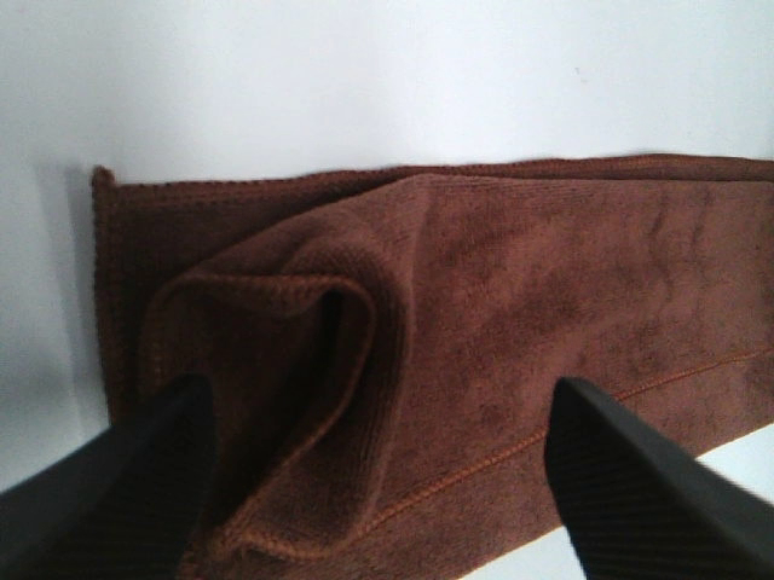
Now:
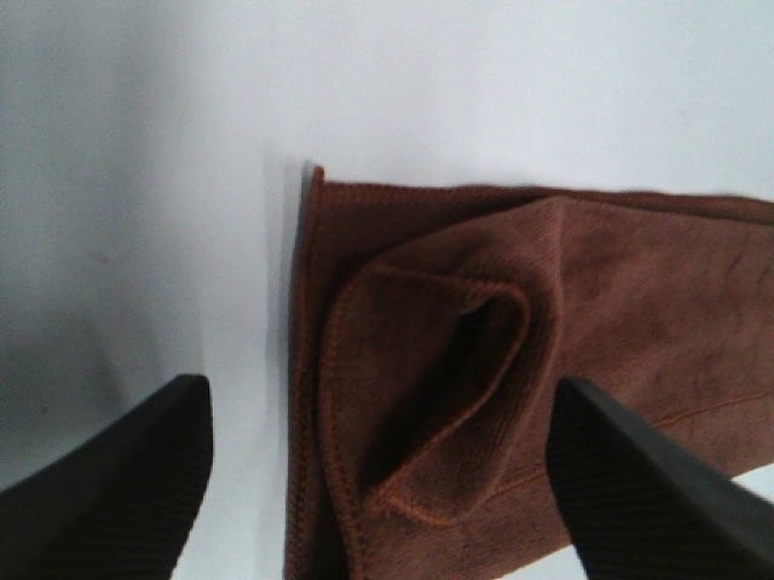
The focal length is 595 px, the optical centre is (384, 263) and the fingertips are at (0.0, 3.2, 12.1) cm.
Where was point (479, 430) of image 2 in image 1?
[344, 445]
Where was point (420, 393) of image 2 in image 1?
[276, 411]
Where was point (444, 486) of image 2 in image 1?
[313, 513]
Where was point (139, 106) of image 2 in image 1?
out of view
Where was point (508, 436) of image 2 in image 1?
[373, 448]
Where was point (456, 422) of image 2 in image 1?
[310, 441]
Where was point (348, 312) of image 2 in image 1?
[168, 332]
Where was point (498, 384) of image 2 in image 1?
[354, 391]
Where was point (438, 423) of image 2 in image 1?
[290, 444]
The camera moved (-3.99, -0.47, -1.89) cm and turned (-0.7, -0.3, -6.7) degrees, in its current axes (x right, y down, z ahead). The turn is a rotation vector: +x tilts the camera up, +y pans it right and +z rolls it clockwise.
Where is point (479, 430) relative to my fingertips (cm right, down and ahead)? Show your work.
In image 1: (344, 445)
Lens distortion: small
With the camera's turn undone = (344, 445) rotated by (0.7, 0.3, 6.7) degrees = (327, 431)
Shift in x = 327 - 479 = -152 px
Pixels from centre = 327 - 384 = -57 px
Depth = (focal length · move right - pixels from centre · move ahead) / shift = (595 · (-3.99) - (-57) · (-1.89)) / (-152) = (-2374.05 - 107.73) / (-152) = -2481.78 / (-152) = 16.3 cm
Right of the camera = (x - centre x) · depth / focal length = (479 - 384) · 16.3 / 595 = 2.6 cm
Down from the camera = (y - centre y) · depth / focal length = (430 - 263) · 16.3 / 595 = 4.6 cm
Offset = (right, down, depth) - fingertips = (2.6, 4.6, 16.3) - (0.0, 3.2, 12.1) = (2.6, 1.4, 4.2) cm
Is that point where the fingertips would close? no
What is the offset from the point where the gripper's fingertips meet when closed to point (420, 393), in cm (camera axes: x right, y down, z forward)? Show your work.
In image 1: (276, 411)
Lens distortion: small
With the camera's turn undone = (276, 411) rotated by (0.7, 0.3, 6.7) degrees = (263, 390)
Shift in x = 263 - 420 = -157 px
Pixels from centre = 263 - 384 = -121 px
Depth = (focal length · move right - pixels from centre · move ahead) / shift = (595 · (-3.99) - (-121) · (-1.89)) / (-157) = (-2374.05 - 228.69) / (-157) = -2602.74 / (-157) = 16.6 cm
Right of the camera = (x - centre x) · depth / focal length = (420 - 384) · 16.6 / 595 = 1.0 cm
Down from the camera = (y - centre y) · depth / focal length = (393 - 263) · 16.6 / 595 = 3.6 cm
Offset = (right, down, depth) - fingertips = (1.0, 3.6, 16.6) - (0.0, 3.2, 12.1) = (1.0, 0.4, 4.5) cm
Is that point where the fingertips would close? no
